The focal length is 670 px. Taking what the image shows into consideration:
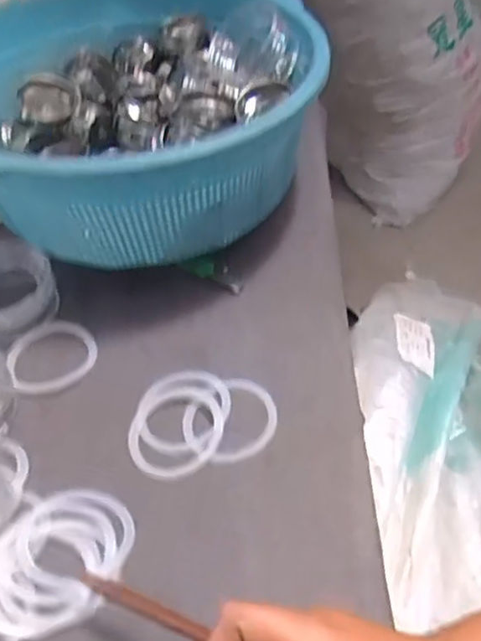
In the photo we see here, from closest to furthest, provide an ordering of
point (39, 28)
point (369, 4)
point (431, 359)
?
point (39, 28), point (431, 359), point (369, 4)

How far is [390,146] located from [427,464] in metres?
0.90

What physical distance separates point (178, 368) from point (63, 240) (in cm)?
11.8

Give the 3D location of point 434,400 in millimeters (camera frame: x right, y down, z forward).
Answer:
(243, 99, 811)

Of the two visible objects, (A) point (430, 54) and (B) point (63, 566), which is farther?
(A) point (430, 54)

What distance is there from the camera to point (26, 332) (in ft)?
1.61

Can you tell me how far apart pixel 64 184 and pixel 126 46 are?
23.4cm

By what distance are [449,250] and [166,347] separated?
3.869 ft

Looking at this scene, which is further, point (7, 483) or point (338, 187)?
point (338, 187)

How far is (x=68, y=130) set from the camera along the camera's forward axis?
57.6 centimetres

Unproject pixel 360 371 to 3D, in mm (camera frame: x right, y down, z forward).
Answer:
(140, 58, 757)

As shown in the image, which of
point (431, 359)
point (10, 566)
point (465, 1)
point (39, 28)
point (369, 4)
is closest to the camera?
point (10, 566)

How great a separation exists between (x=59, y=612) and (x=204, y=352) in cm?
17.4

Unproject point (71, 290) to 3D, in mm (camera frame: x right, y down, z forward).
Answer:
(-117, -22, 506)

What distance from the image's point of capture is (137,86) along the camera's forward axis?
561 millimetres

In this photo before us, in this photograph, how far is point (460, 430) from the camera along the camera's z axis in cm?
87.5

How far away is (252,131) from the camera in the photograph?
41.9 centimetres

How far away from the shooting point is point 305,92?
439 millimetres

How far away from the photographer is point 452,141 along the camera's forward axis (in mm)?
1475

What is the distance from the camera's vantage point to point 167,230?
45.7 centimetres

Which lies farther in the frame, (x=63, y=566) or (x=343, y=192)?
(x=343, y=192)

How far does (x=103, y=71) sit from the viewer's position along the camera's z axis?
23.61 inches

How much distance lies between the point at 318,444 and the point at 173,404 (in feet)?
0.32
